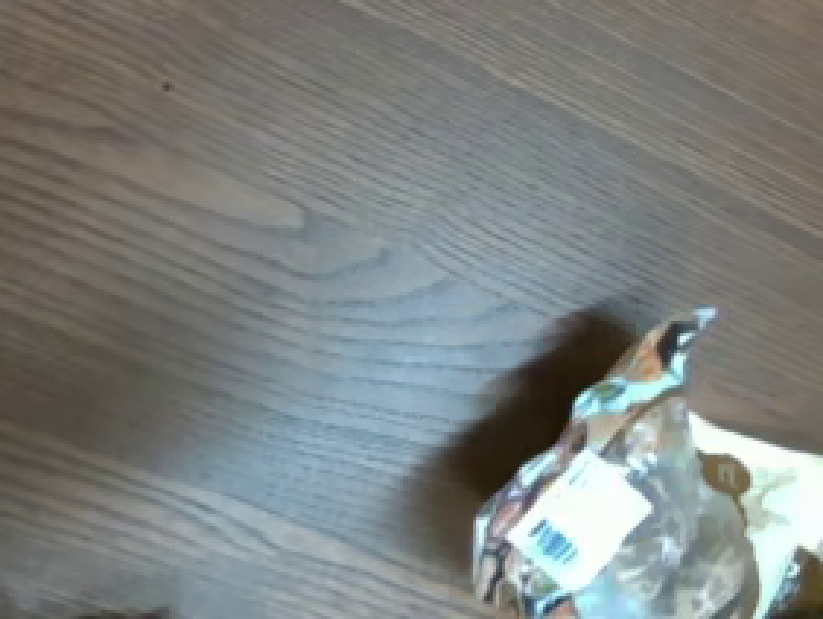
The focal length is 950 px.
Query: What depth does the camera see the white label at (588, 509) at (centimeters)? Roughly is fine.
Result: 35 cm
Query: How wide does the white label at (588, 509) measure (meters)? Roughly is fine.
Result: 0.05 m
